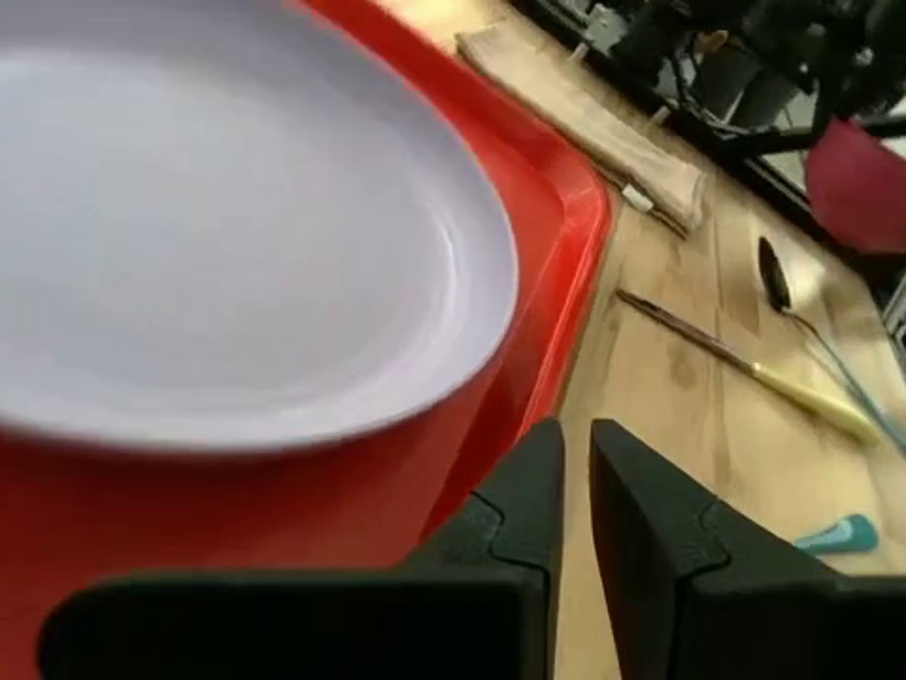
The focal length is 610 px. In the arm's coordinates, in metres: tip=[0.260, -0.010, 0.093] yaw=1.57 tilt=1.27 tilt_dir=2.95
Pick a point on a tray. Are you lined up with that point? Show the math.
Tray: pixel (46, 520)
Where the gripper would land, going straight down: (371, 659)
Offset right in the picture: about -0.087 m
Offset up in the picture: about 0.014 m
Picture right, in the arm's axes = (cos(yaw), sin(yaw)) = (cos(1.57), sin(1.57)) = (0.001, 1.000)
Picture up, in the arm's axes = (-sin(yaw), cos(yaw)) = (-1.000, 0.001)
Move = offset right * picture right + offset up * picture up = -0.087 * (0.001, 1.000) + 0.014 * (-1.000, 0.001) = (-0.014, -0.087) m
Goal = tip + move = (0.260, -0.010) + (-0.014, -0.087) = (0.246, -0.097) m
Length of the move = sqrt((-0.014)^2 + (-0.087)^2) = 0.088 m
Lined up (within 0.02 m)? 0.088 >= 0.02, so no
